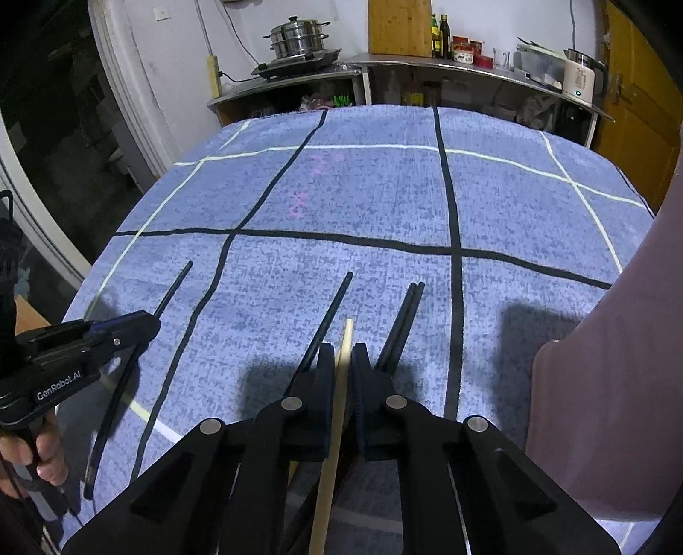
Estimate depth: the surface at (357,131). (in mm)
~288mm
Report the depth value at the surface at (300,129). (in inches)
~12.6in
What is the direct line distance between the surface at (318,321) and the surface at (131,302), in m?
~0.176m
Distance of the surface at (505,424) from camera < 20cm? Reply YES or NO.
YES
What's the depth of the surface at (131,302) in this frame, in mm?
~179mm
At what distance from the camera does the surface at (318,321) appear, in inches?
~5.7in
